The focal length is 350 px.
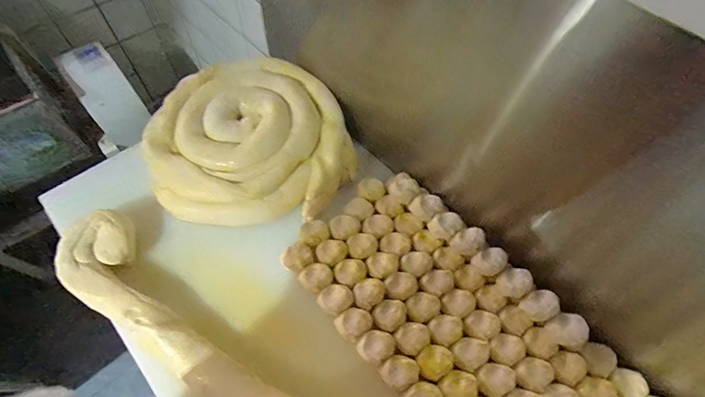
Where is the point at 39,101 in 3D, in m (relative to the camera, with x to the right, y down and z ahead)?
(-0.813, -0.251, 0.916)

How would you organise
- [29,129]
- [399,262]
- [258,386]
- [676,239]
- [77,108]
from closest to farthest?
[258,386], [399,262], [676,239], [29,129], [77,108]

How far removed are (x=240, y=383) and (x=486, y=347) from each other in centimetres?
40.4

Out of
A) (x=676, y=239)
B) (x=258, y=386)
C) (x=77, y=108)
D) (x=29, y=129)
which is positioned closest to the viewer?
(x=258, y=386)

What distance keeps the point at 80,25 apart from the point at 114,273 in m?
1.031

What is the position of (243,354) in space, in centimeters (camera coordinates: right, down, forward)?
(-18.2, 26.1, 58.9)

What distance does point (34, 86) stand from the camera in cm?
100.3

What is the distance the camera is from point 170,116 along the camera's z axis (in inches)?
28.90

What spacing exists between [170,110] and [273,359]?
0.536m

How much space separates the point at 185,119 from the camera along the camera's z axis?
29.14 inches

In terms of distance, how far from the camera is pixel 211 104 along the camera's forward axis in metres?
0.730

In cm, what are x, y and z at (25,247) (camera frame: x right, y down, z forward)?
(-109.4, 16.3, 117.8)

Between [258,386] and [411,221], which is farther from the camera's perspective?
[411,221]

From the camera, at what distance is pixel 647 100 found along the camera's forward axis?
72.8 cm

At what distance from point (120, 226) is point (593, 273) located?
86.3cm

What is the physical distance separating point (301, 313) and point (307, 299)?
2.5 cm

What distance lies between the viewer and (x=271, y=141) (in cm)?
69.9

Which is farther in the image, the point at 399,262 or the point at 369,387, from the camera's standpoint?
the point at 399,262

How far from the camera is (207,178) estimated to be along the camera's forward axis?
658mm

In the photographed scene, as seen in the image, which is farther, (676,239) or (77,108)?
(77,108)

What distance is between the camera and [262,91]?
74.2cm

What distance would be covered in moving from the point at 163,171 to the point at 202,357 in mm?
355

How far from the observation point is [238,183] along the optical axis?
66.1 centimetres
